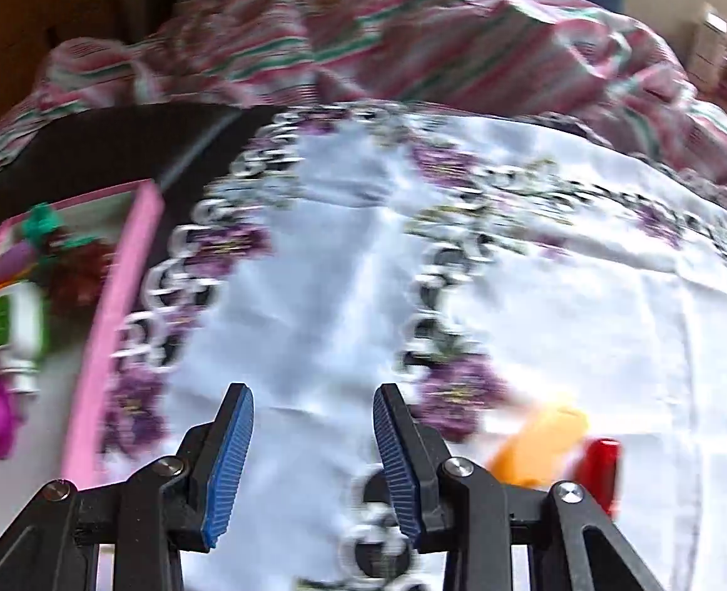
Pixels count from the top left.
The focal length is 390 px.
The camera is separated from the point at (58,280) by 7.9 in.
The range from the camera to the point at (256,170) is 12.6 in.
Measured from the camera, the point at (328,33) is 21.4 in away.
Comparing the point at (475,95) with the point at (598,469), the object at greater depth is the point at (475,95).
The camera's distance to the point at (10,462) comes out to 6.1 in.
Relative to the camera, the point at (445,428) sits at a depth of 7.9 in.
The point at (256,170) and the point at (58,280) are 7.6 in apart.
